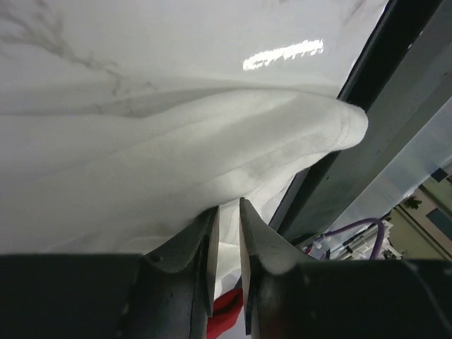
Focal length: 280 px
The z-distance from the camera to the red cloth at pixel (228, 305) is 16.2 inches.
